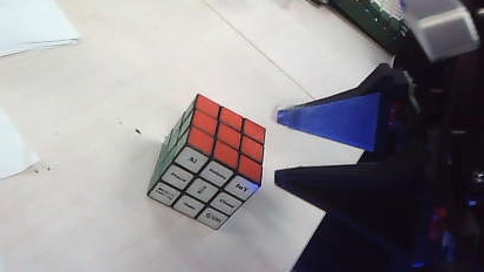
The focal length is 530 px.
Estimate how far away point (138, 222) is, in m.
0.344
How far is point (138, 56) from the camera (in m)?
0.465
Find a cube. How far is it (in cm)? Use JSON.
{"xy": [209, 165], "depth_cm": 33.5}
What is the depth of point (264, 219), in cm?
40.4
